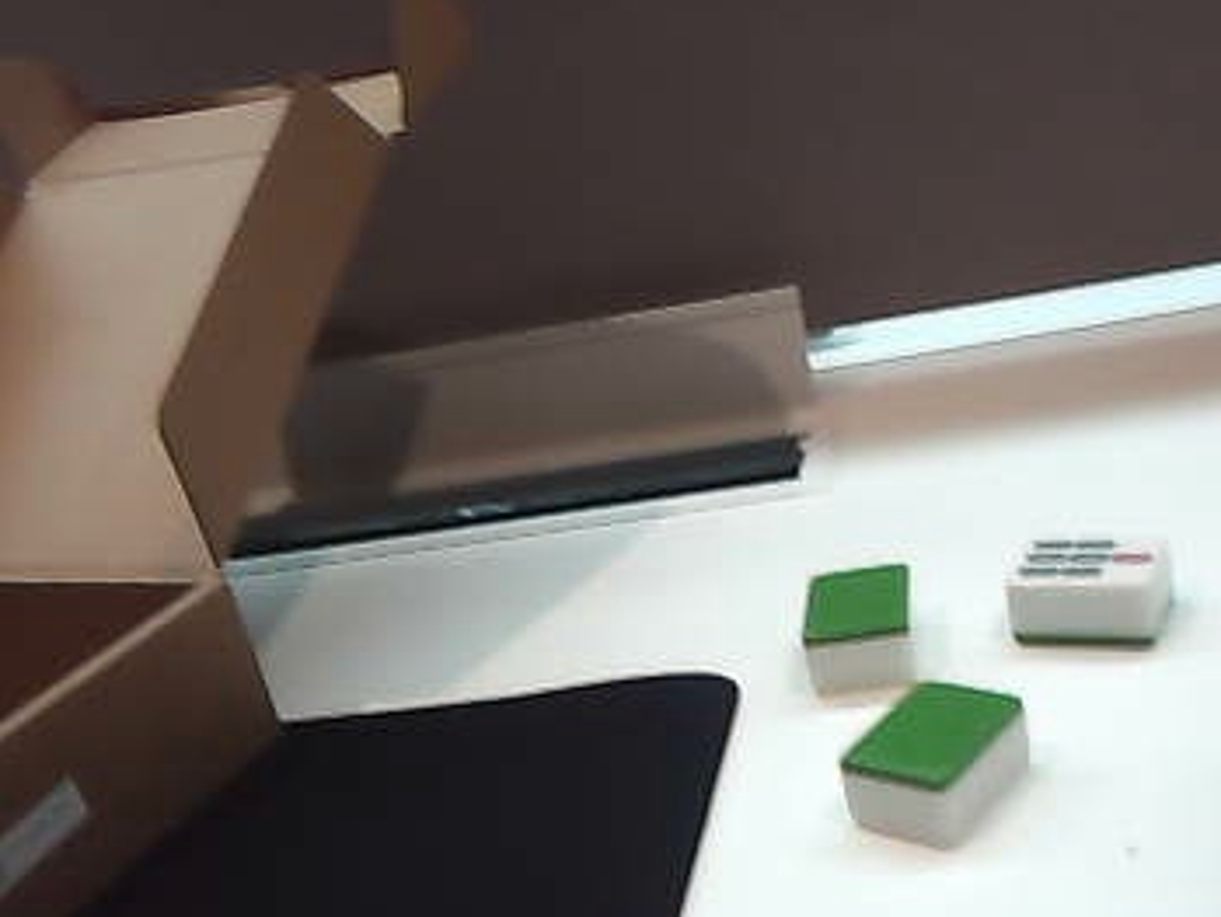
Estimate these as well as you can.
Could a parallel gripper set to 7 cm close around the face-up tile? (yes/no) Answer: Yes.
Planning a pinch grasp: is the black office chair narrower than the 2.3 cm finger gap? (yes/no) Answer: Black office chair not visible.
